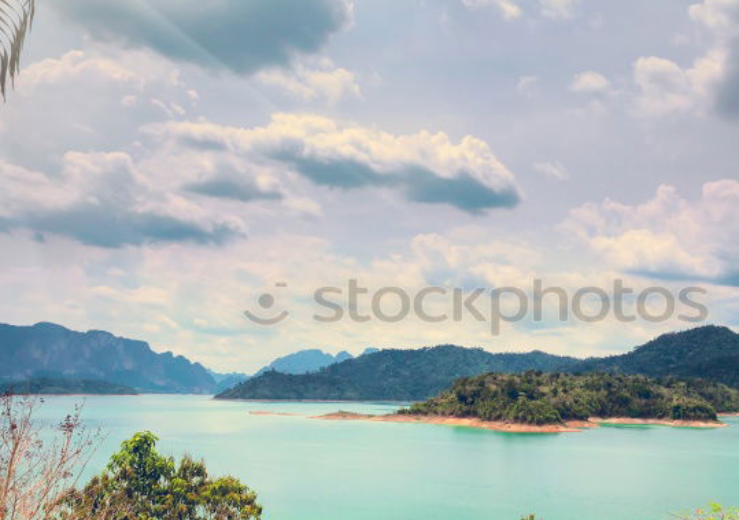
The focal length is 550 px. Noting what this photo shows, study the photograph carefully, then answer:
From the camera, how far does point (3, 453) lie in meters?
8.24

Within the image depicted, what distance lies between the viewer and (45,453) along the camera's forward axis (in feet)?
28.8

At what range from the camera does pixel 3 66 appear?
5608mm

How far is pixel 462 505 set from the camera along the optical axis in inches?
1670

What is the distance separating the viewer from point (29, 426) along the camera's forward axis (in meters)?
8.48

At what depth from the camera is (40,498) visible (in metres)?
8.18

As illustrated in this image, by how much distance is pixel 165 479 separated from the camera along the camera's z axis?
17053 mm

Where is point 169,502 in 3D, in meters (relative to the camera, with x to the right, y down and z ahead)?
(-5.46, 7.16, 16.75)

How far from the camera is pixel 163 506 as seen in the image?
16.6m

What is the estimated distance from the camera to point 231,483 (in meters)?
17.5
